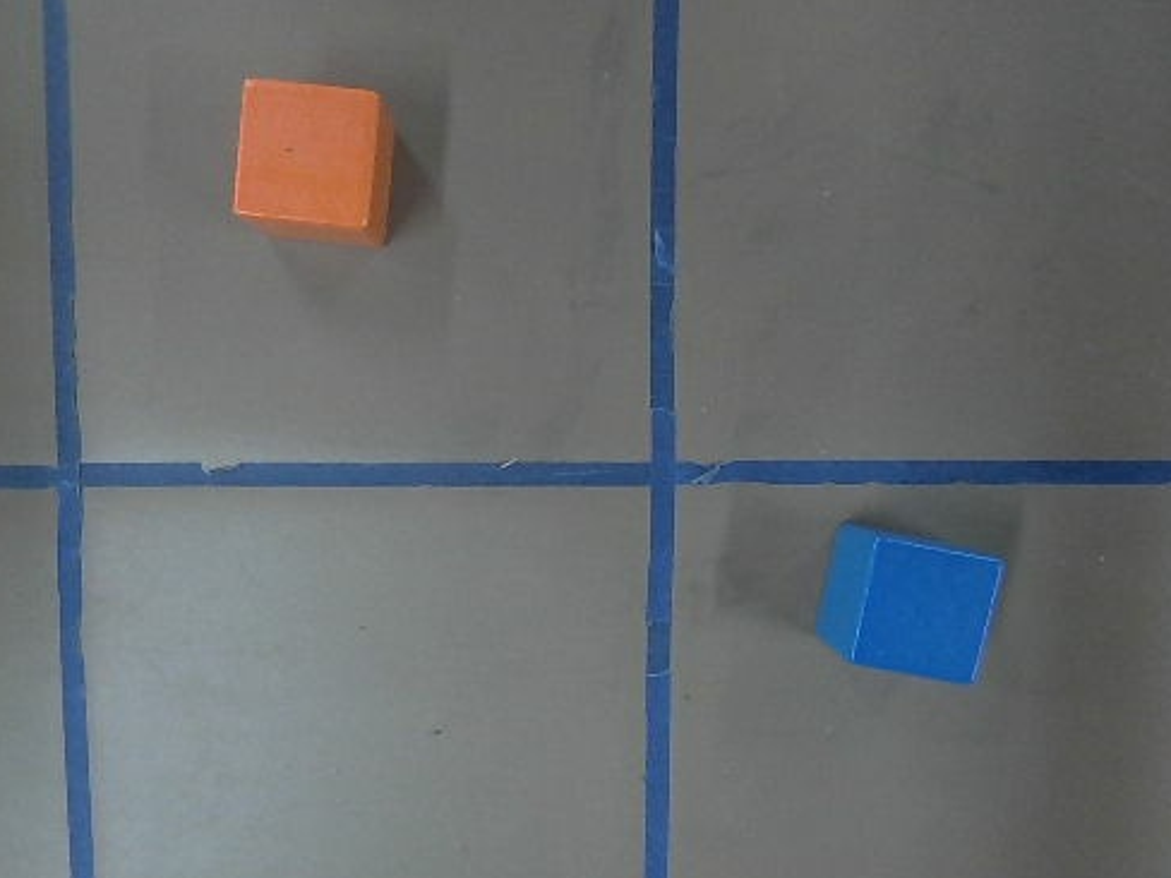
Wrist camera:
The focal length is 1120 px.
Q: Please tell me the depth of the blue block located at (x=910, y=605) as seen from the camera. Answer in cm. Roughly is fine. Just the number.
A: 41
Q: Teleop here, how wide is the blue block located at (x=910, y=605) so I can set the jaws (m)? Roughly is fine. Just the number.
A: 0.06
